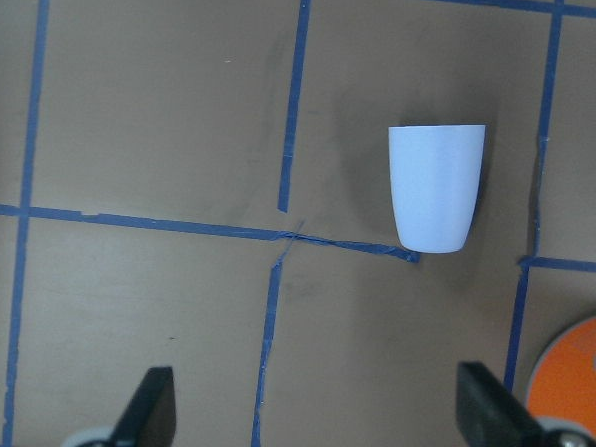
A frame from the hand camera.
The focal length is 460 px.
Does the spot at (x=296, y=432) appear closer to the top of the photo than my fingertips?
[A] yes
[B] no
B

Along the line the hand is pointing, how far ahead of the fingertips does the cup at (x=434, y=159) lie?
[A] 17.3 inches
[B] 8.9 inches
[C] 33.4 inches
B

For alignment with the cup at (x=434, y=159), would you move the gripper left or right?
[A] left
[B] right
B

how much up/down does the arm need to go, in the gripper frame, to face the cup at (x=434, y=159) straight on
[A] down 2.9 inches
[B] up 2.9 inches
B

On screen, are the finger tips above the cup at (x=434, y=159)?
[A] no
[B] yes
A

